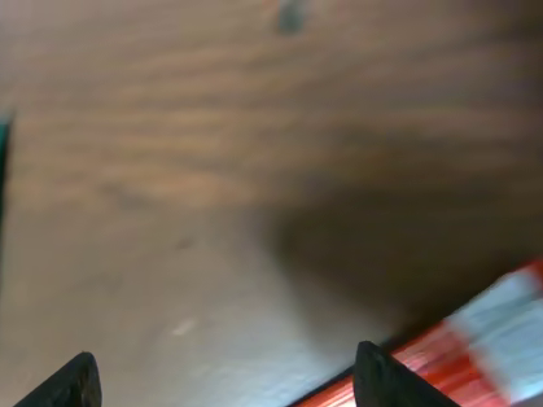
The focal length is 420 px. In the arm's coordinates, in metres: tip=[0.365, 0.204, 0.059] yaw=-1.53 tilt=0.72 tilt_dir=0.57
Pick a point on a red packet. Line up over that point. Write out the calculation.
Red packet: at (480, 350)
Spot straight below the gripper: (291, 355)
Gap right in the picture: about 0.061 m
Gap up in the picture: about 0.005 m
Picture right, in the arm's axes = (cos(yaw), sin(yaw)) = (cos(-1.53), sin(-1.53)) = (0.041, -0.999)
Picture up, in the arm's axes = (-sin(yaw), cos(yaw)) = (0.999, 0.041)
Move = gap right * picture right + gap up * picture up = 0.061 * (0.041, -0.999) + 0.005 * (0.999, 0.041) = (0.007, -0.061) m
Target = tip + move = (0.365, 0.204) + (0.007, -0.061) = (0.372, 0.143) m
Distance to move = sqrt(0.007^2 + (-0.061)^2) = 0.061 m
Already lined up (within 0.02 m)? 0.061 >= 0.02, so no
